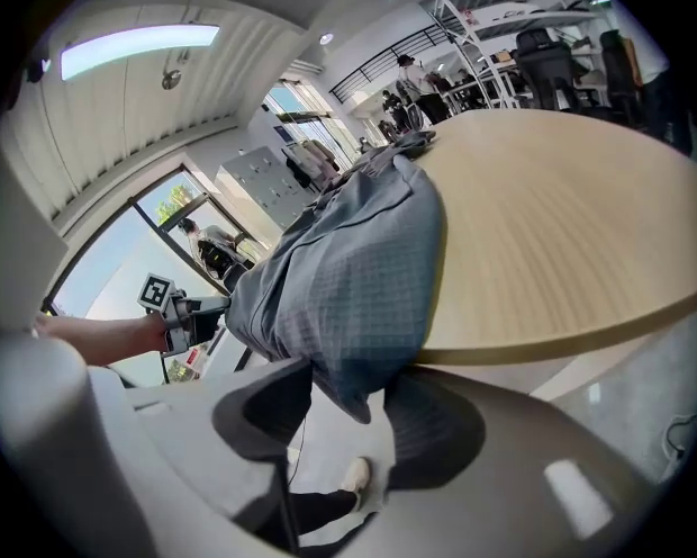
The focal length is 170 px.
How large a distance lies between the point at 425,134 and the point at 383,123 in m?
7.64

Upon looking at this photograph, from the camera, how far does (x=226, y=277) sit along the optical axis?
46.9cm

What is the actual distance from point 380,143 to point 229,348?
8.44 m

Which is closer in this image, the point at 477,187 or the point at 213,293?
the point at 477,187

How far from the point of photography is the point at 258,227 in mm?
2250

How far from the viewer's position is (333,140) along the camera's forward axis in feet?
15.54

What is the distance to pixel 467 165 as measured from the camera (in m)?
0.14

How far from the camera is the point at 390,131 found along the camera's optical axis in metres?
5.23

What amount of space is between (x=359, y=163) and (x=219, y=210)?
103.64 inches

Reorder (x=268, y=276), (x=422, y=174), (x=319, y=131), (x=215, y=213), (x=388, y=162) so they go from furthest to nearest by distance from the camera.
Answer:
(x=319, y=131), (x=215, y=213), (x=388, y=162), (x=268, y=276), (x=422, y=174)

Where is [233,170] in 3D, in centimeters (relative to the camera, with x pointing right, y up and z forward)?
(-145.0, 136.7, 167.4)

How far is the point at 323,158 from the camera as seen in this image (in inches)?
119.12

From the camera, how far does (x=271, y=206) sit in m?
2.04

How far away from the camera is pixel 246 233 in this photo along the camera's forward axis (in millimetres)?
2400

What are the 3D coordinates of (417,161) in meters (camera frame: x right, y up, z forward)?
(0.123, 0.208, 0.254)

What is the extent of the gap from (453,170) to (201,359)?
2645 mm

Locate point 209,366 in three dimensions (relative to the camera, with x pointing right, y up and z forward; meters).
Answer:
(-1.596, -1.009, 1.504)

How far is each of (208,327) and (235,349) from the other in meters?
1.98

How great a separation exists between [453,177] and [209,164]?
3.10m

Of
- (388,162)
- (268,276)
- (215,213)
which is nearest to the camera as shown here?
(268,276)

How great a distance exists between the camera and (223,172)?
5.387 ft

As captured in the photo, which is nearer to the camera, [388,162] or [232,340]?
[388,162]
